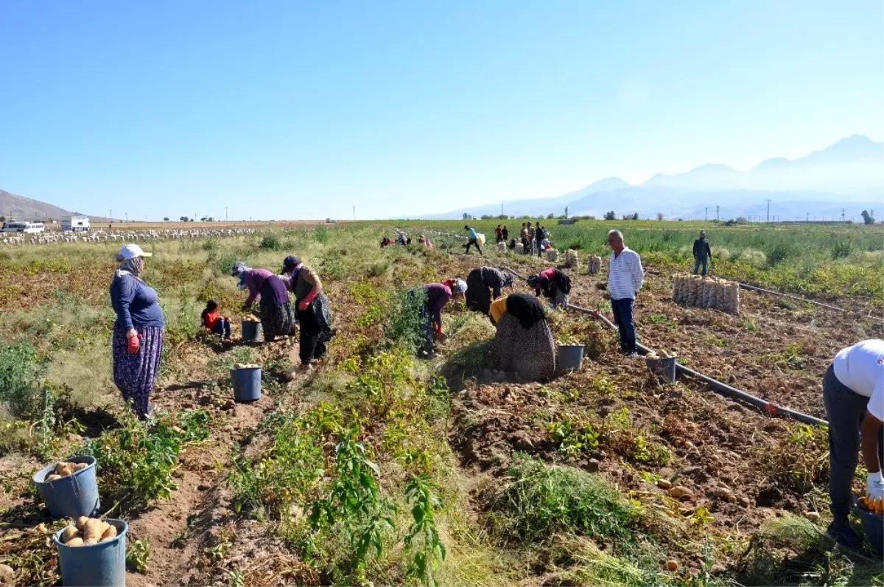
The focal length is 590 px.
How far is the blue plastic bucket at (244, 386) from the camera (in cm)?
545.7
